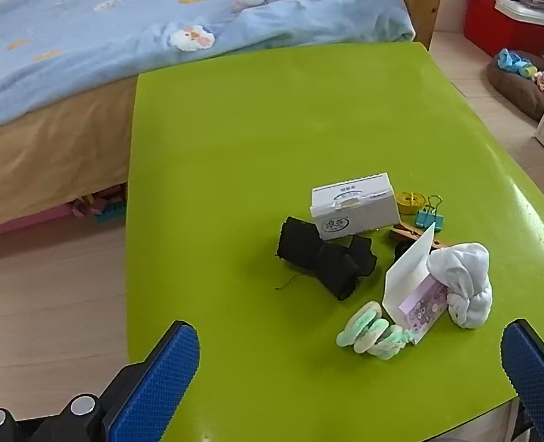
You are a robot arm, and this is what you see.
- How far back from the lens is the point at (528, 146)?
A) 47.2 cm B) 96.4 cm
- B
- Determine whether the point at (393, 297) is positioned at a distance of less than 50 cm from the camera.
A) Yes B) No
- A
- What's the z-distance of the point at (298, 32) from the camera?
A) 28.7 cm B) 14.5 cm C) 56.7 cm
- C
- For this photo, is the point at (336, 354) or the point at (513, 326) closer to the camera?
A) the point at (336, 354) B) the point at (513, 326)
- B
- Could you work out the distance between the point at (528, 146) and the point at (180, 313)?
A) 224.7 cm B) 430.9 cm C) 826.3 cm D) 117.2 cm
- D
- How much more depth does the point at (180, 313) have than the point at (416, 395)?
A) 1.3 cm B) 0.7 cm C) 2.8 cm D) 5.7 cm
- D
- Estimate the true distance between the point at (416, 395) and the point at (336, 354).
A) 6.7 cm B) 13.8 cm C) 3.3 cm D) 1.6 cm
- A
